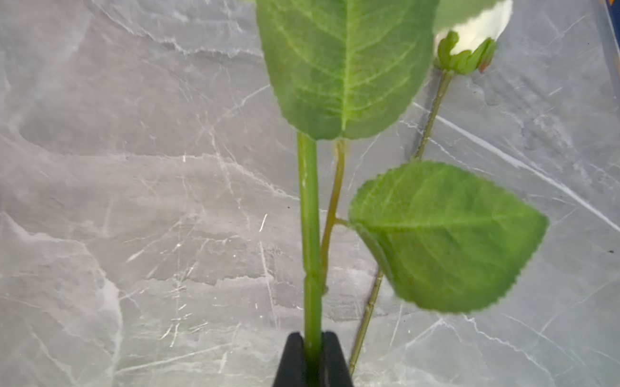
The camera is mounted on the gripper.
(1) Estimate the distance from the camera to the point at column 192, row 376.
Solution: 21 centimetres
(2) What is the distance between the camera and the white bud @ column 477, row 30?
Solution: 20 centimetres
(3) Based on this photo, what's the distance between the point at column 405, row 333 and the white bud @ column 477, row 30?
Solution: 19 centimetres
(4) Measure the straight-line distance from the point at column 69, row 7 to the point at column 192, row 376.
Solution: 27 centimetres
